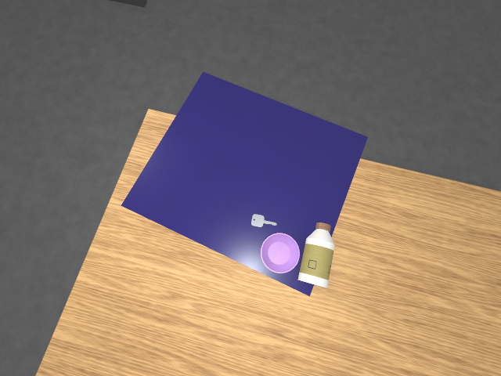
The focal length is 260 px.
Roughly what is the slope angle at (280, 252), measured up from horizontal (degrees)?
0
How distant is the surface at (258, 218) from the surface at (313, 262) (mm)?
151
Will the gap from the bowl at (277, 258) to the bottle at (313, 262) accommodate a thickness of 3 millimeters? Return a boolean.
True
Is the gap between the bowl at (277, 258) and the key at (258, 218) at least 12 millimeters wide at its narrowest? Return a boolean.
True
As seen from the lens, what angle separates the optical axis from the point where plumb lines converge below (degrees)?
16
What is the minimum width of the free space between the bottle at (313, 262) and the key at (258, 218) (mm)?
71
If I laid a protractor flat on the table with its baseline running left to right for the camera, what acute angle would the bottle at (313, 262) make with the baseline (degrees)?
75
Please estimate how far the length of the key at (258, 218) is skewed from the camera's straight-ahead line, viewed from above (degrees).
79
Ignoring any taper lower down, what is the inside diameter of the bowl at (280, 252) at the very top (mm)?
78
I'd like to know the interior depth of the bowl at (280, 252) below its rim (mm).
18
